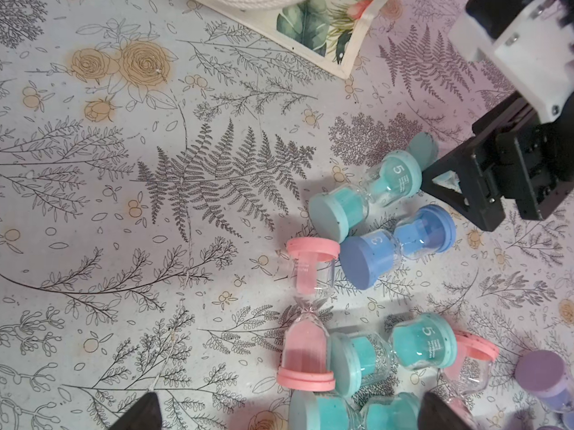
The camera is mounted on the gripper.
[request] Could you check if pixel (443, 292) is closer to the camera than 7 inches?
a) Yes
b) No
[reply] b
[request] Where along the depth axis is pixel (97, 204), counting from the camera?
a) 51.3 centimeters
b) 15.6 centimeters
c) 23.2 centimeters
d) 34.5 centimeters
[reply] c
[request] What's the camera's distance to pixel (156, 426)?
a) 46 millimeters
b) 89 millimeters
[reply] b
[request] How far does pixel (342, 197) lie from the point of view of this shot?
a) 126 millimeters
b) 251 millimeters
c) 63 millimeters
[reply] b
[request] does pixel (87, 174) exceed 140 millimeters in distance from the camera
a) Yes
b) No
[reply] a
